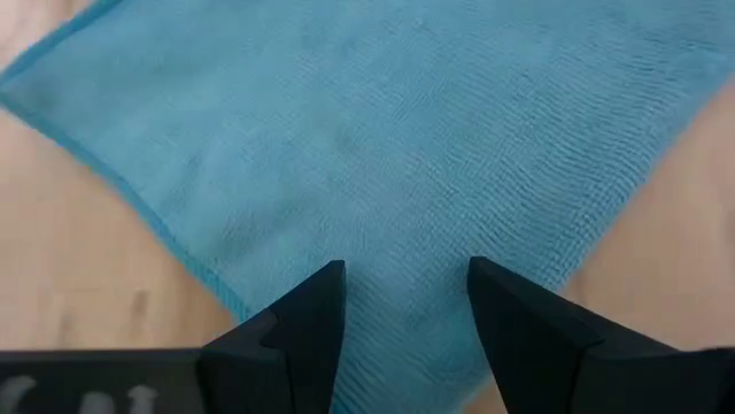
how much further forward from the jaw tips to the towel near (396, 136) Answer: Approx. 3.3 centimeters.
